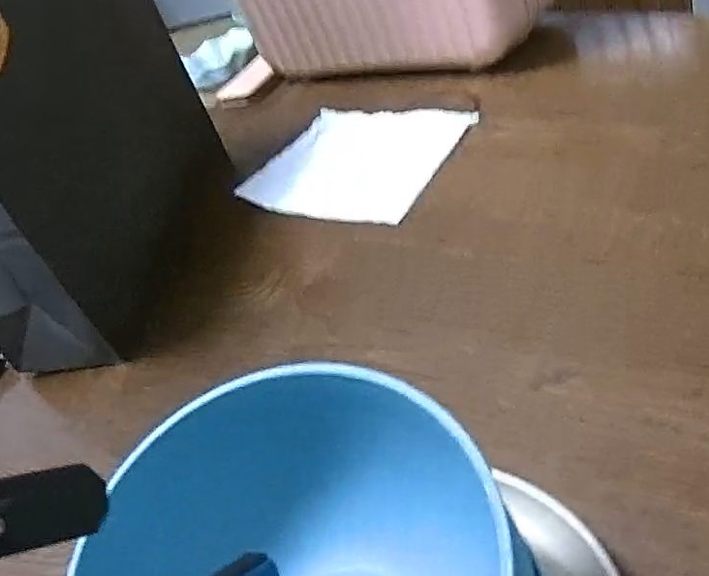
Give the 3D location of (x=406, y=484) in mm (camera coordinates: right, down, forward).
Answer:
(17, 66, 238)

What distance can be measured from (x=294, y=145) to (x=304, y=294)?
0.200 m

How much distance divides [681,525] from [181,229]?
477 mm

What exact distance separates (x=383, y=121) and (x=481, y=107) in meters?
0.091

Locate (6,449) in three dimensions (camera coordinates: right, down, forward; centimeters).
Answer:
(-29.0, 11.7, 52.9)

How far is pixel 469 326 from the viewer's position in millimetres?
413

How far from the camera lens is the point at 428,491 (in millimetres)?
230

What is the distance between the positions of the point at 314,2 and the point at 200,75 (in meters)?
1.078

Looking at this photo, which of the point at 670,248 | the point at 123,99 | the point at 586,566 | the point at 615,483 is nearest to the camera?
the point at 586,566

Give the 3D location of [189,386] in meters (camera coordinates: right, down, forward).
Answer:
(-0.114, 0.064, 0.479)

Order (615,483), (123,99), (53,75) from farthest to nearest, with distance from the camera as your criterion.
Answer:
1. (123,99)
2. (53,75)
3. (615,483)

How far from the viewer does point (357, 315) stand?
45.8cm

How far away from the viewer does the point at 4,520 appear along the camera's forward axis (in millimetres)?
148

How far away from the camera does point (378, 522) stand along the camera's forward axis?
24.6 centimetres

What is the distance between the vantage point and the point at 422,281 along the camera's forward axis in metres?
0.457

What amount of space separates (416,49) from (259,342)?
13.14 inches

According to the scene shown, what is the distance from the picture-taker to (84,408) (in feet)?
1.695

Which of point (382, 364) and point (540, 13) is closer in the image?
point (382, 364)

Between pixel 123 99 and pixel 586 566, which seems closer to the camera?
pixel 586 566

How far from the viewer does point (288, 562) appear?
0.260m

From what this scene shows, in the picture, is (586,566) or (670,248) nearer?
(586,566)

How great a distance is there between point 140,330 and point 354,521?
1.148 ft

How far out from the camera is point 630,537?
0.923ft
